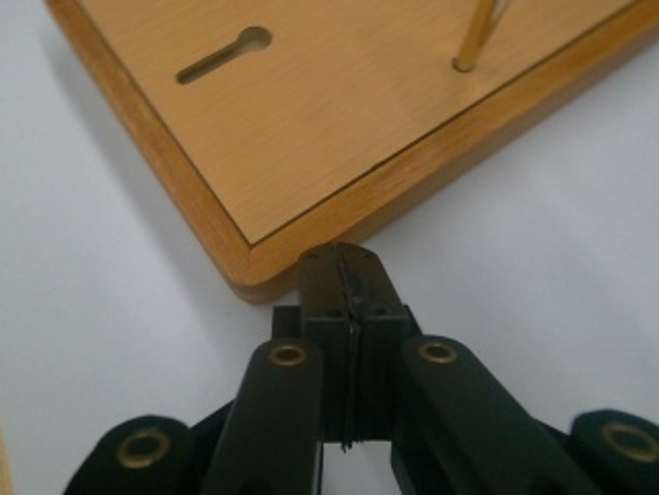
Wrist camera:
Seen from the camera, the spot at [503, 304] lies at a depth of 0.152 m.
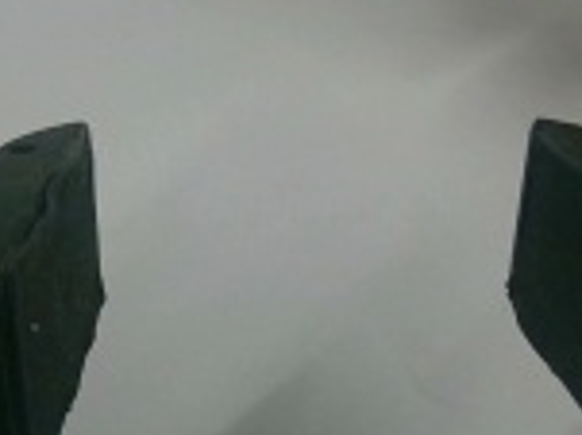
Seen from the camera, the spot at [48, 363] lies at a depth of 0.084 m.
